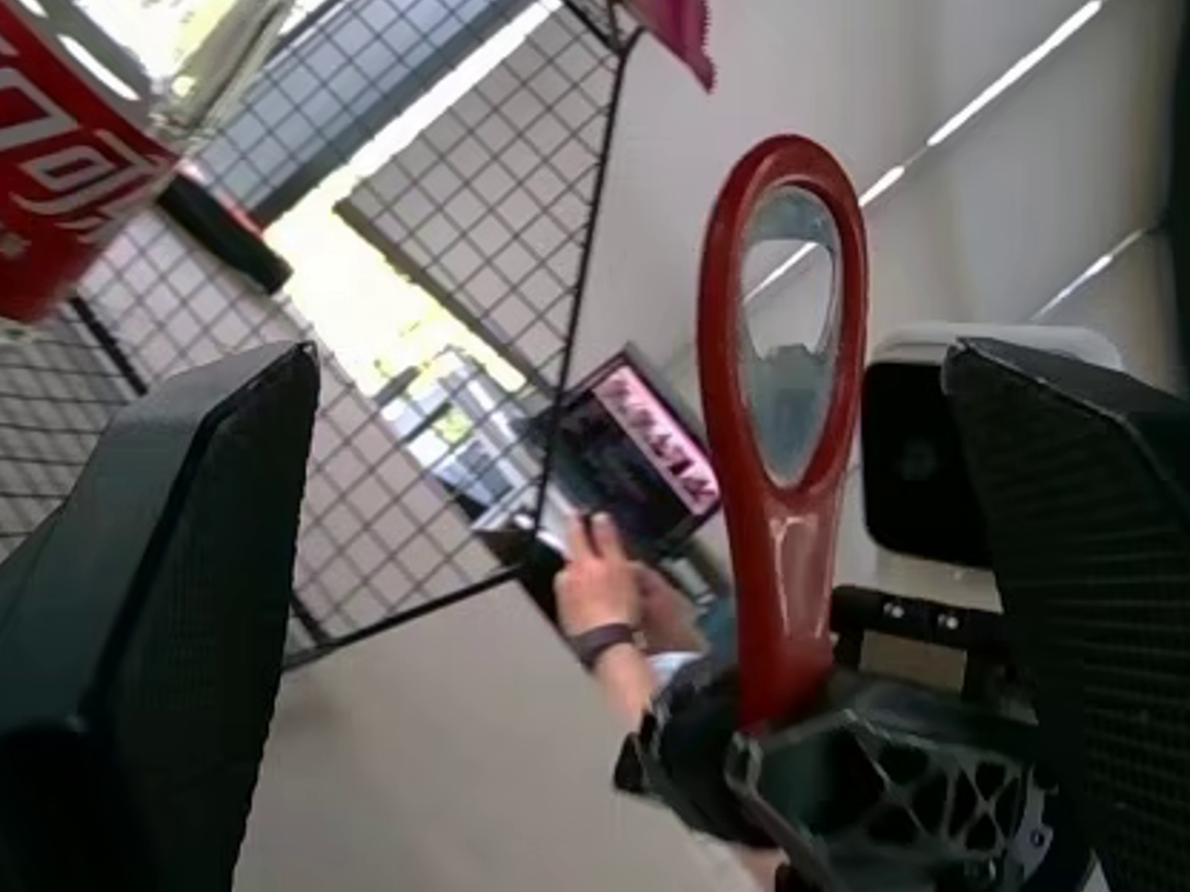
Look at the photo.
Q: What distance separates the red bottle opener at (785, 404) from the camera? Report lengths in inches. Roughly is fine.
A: 6 inches
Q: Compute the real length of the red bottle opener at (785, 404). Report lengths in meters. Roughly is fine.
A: 0.07 meters
